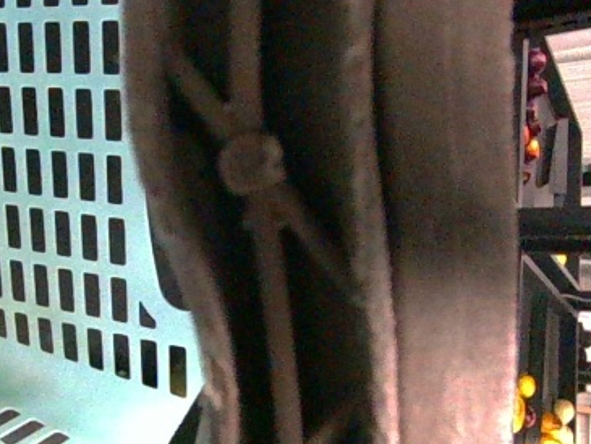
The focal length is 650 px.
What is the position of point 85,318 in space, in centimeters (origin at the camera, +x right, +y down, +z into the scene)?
(-9.7, 4.5, 29.0)

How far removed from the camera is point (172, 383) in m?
0.28

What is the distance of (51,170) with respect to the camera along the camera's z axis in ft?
0.91

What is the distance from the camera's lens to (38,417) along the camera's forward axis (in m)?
0.29

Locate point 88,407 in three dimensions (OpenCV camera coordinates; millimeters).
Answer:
(-96, 86, 289)

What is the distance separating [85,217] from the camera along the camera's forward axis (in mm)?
278

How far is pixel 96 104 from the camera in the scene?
0.26 m

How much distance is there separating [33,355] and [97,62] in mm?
144

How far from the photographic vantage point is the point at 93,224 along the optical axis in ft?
0.91

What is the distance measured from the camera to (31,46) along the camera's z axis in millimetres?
267

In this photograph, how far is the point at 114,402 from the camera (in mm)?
286

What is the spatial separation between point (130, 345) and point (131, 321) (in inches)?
0.47

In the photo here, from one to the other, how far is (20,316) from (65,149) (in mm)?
89

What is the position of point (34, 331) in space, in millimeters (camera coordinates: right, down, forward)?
(-126, 53, 300)

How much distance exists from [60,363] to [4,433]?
0.04m

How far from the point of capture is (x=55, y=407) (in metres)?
0.29
